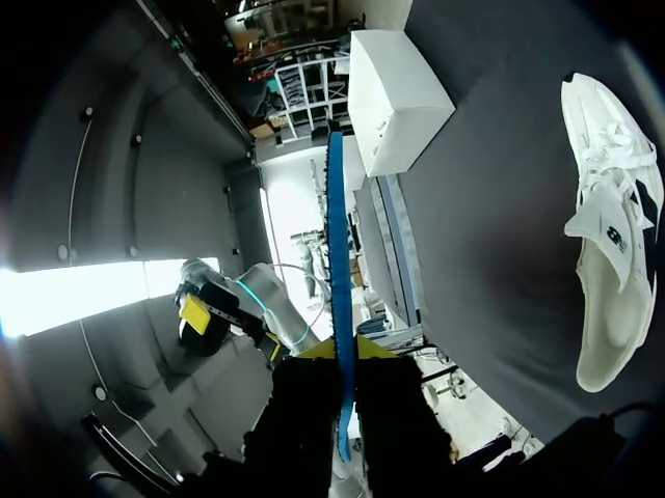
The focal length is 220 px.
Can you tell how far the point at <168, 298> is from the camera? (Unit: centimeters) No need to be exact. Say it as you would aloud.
Two hundred fifteen centimetres

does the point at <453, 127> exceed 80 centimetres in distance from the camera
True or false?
False

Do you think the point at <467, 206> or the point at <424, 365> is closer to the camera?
The point at <467, 206>

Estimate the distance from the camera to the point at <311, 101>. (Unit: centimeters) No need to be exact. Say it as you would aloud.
Three hundred thirty-five centimetres

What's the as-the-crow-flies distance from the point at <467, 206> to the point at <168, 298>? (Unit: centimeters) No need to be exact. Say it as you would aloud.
Three hundred twenty-four centimetres

